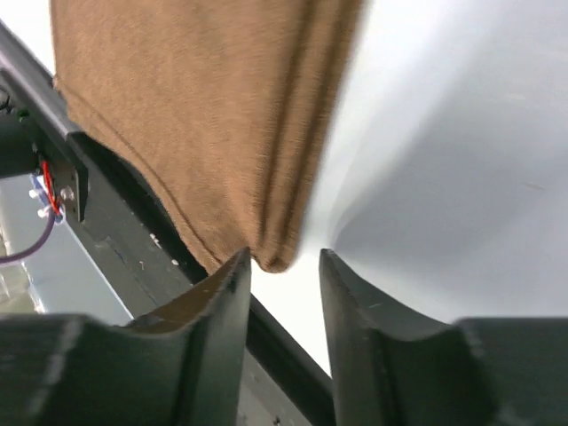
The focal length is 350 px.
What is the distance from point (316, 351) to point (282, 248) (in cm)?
6.6

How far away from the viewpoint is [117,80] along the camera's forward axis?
23.0cm

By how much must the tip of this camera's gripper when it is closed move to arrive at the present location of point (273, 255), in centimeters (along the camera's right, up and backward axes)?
(-0.4, -0.4, -2.0)

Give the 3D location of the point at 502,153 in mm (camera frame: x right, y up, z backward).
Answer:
(68, 18, -106)

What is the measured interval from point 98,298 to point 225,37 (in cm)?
36.4

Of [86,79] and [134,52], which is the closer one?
[134,52]

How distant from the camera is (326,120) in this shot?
0.14 meters

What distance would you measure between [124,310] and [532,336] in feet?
1.25

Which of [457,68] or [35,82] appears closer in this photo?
[457,68]

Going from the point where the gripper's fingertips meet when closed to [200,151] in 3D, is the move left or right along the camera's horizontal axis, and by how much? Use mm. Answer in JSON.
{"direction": "left", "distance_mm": 46}

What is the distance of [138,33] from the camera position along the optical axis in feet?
0.66

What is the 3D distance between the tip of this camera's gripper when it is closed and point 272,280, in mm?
52

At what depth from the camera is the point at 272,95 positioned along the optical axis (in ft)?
0.46

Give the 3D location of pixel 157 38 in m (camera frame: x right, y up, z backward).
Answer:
(-0.070, 0.095, -0.189)

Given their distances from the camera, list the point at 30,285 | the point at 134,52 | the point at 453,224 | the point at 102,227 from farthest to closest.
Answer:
the point at 30,285 → the point at 102,227 → the point at 134,52 → the point at 453,224

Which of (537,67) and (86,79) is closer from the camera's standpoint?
(537,67)

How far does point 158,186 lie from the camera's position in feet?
0.74

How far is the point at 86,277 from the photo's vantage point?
410 mm

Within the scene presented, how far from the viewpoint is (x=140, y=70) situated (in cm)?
21.0

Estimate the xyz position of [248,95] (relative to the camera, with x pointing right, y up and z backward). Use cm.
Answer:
(-1.6, 5.0, -14.9)

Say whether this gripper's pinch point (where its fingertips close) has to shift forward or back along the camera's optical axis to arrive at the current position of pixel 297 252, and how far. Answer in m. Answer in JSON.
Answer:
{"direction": "forward", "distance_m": 0.027}

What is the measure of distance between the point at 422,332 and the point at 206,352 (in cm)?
4.2

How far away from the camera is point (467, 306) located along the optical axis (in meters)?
0.13

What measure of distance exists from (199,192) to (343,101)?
0.10 metres

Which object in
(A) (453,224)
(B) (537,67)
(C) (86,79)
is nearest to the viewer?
(B) (537,67)

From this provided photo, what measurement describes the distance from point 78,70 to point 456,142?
27.4cm

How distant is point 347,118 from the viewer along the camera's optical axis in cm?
13.8
